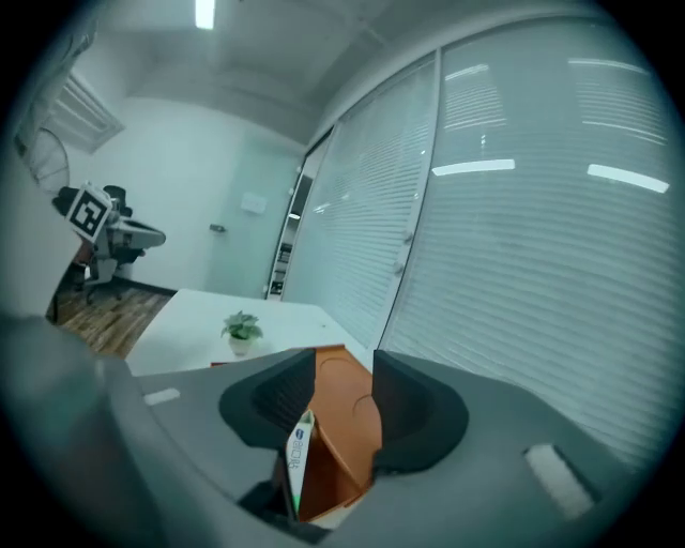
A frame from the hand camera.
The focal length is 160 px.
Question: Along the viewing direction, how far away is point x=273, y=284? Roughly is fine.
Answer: approx. 220cm

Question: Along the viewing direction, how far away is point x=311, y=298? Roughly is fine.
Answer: approx. 89cm

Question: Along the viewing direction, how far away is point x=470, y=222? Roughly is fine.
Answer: approx. 32cm

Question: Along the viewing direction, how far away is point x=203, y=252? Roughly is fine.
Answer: approx. 155cm

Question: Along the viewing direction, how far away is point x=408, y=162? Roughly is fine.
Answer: approx. 49cm

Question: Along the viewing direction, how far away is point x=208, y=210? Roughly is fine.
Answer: approx. 148cm

